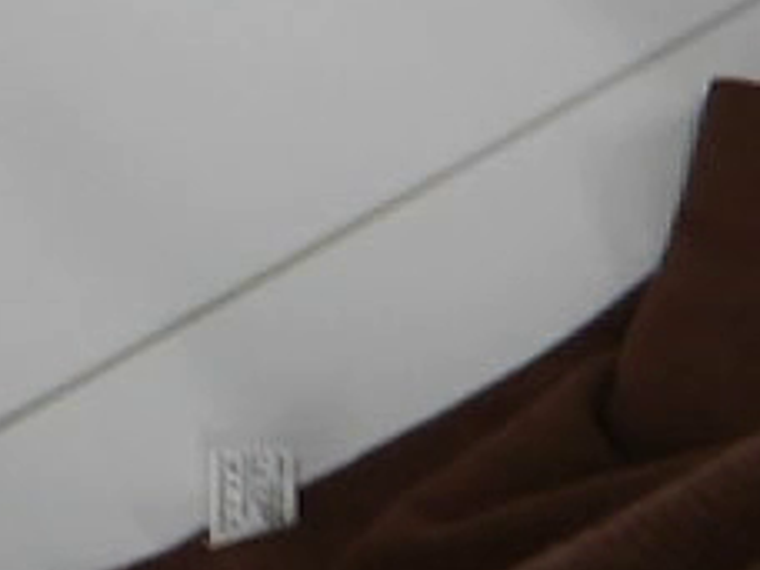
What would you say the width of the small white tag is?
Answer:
Just about 0.026 metres.
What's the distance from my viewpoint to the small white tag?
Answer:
It's about 0.518 metres away.
